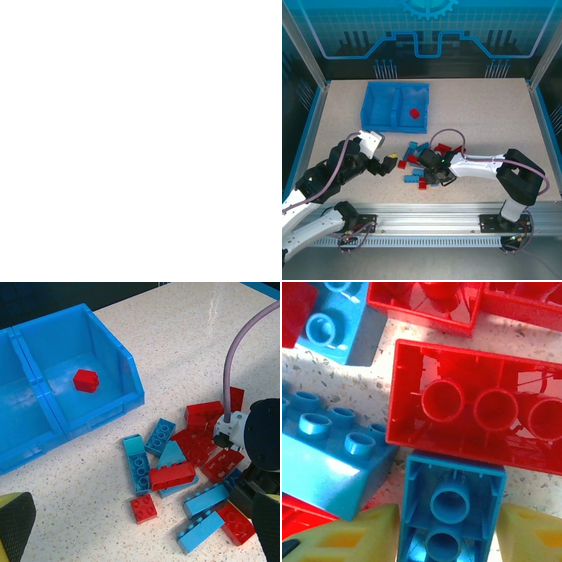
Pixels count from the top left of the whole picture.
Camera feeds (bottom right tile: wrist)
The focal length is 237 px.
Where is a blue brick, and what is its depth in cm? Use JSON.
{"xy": [449, 512], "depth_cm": 8.0}
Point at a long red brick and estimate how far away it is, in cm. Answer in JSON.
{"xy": [500, 410], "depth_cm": 7.9}
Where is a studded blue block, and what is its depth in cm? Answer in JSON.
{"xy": [317, 455], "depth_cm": 6.9}
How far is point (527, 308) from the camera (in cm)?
6.5
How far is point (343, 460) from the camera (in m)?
0.069
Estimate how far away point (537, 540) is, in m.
0.063
